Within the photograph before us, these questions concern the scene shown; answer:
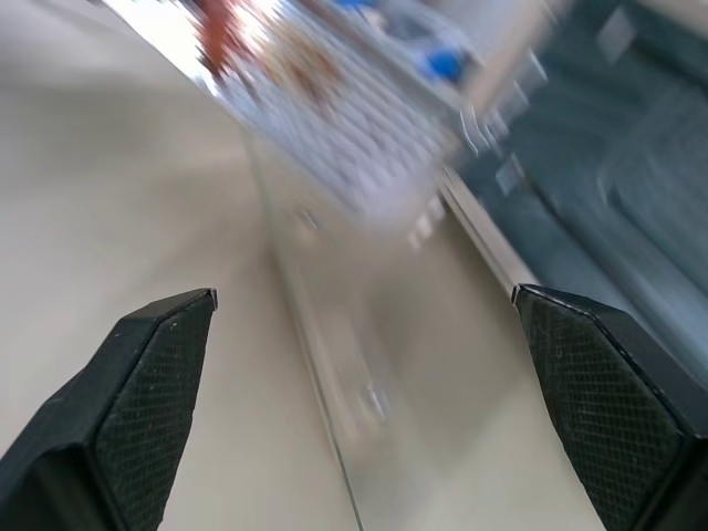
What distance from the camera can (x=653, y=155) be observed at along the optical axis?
0.369 meters

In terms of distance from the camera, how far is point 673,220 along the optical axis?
0.376m

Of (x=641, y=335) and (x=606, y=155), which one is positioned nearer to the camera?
(x=641, y=335)

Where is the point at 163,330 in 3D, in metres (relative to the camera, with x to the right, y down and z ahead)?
(-0.032, 0.011, 0.074)

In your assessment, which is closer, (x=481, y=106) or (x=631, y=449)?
(x=631, y=449)

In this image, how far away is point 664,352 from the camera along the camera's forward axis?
66mm

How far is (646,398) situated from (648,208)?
0.399 m

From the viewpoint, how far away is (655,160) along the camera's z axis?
14.55 inches

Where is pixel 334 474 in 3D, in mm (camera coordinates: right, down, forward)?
(-6, 86, 178)

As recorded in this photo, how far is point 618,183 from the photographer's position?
39.0 cm

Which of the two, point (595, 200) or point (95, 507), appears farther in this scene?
point (595, 200)

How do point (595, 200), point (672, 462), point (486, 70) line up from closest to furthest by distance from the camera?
point (672, 462)
point (486, 70)
point (595, 200)

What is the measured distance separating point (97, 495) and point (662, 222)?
45.2 centimetres

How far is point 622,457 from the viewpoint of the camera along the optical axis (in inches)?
2.58

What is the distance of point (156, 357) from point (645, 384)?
7.4 cm

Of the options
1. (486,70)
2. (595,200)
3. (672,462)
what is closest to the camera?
(672,462)

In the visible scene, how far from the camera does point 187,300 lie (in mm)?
88

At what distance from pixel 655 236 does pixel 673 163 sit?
63 millimetres

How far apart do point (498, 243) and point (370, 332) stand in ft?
0.333

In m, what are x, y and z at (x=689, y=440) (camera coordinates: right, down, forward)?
(0.045, 0.023, 0.057)

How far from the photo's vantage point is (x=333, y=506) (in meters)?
0.168

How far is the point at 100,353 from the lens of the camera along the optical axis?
6.8 cm

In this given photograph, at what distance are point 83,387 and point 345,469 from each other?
0.142 metres
